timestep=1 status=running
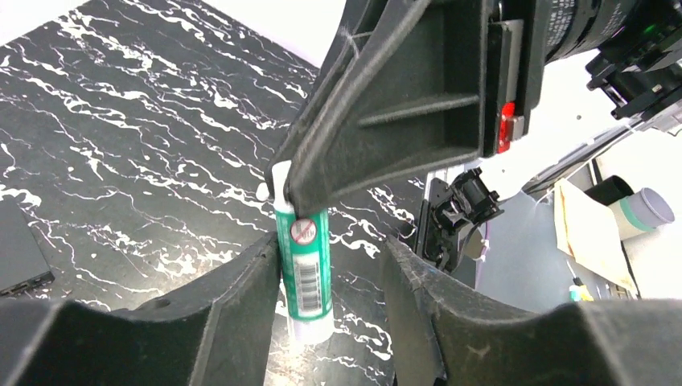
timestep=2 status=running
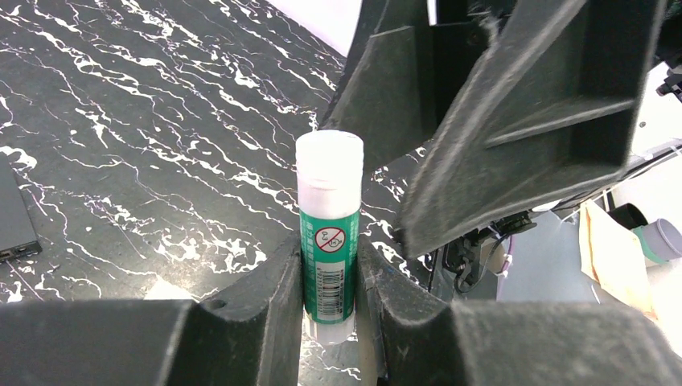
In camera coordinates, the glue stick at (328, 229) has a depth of 10.3 centimetres.
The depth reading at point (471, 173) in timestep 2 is 9.3 centimetres.
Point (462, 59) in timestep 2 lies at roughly 14.2 centimetres from the camera.
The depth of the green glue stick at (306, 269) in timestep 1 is 13.0 centimetres.
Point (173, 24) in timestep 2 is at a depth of 55.7 centimetres.
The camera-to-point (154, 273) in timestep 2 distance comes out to 36.7 centimetres.
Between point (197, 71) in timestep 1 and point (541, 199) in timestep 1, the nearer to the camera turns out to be point (197, 71) in timestep 1.
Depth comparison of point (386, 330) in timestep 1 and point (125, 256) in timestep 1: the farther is point (386, 330) in timestep 1.
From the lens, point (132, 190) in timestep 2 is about 40.0 centimetres away.
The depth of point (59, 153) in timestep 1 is 44.7 centimetres.
